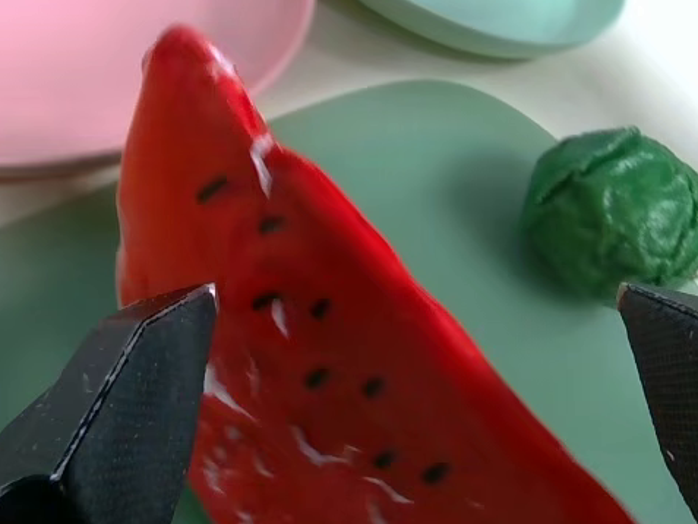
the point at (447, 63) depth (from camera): 24 centimetres
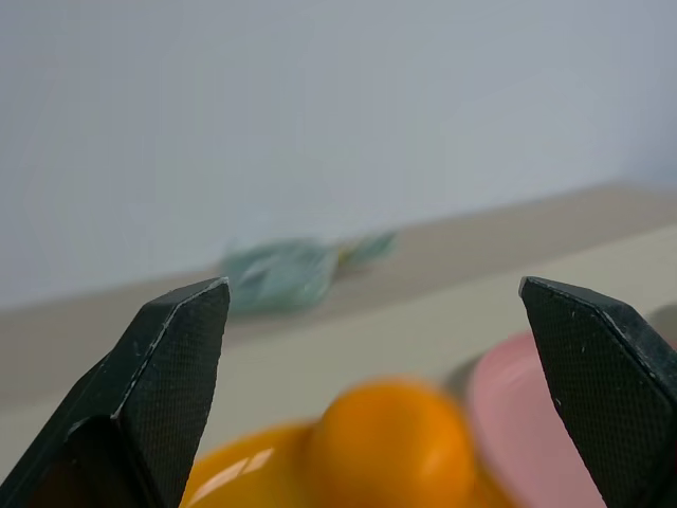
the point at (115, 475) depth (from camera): 6 centimetres
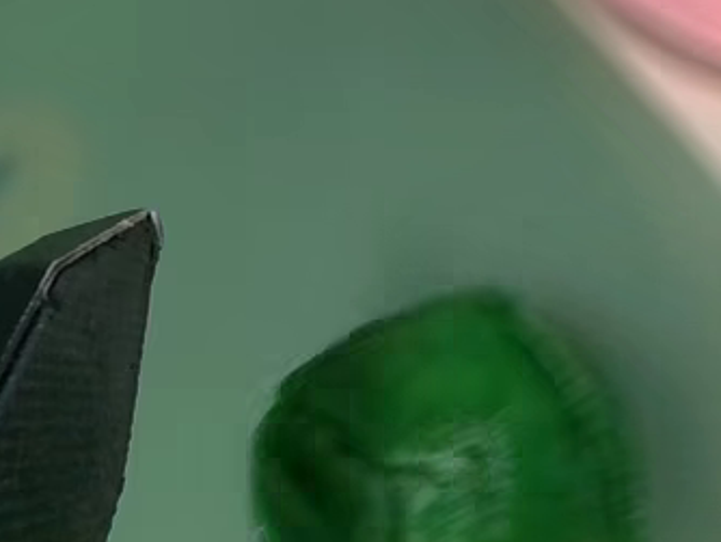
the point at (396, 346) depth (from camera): 13 centimetres
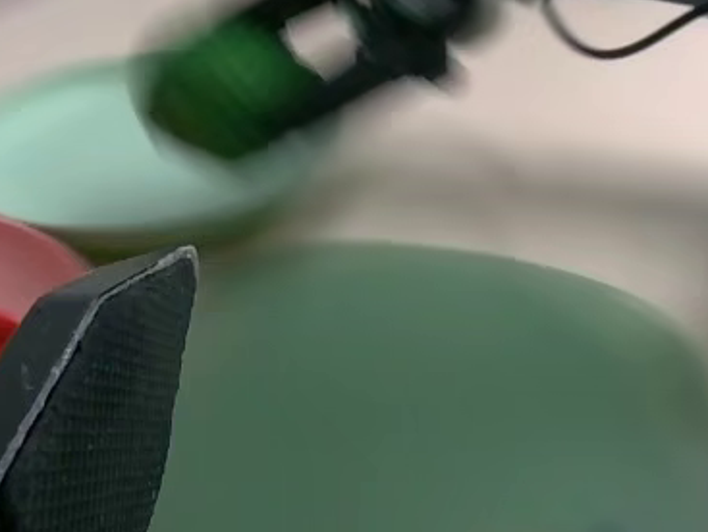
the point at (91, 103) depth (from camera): 46 centimetres
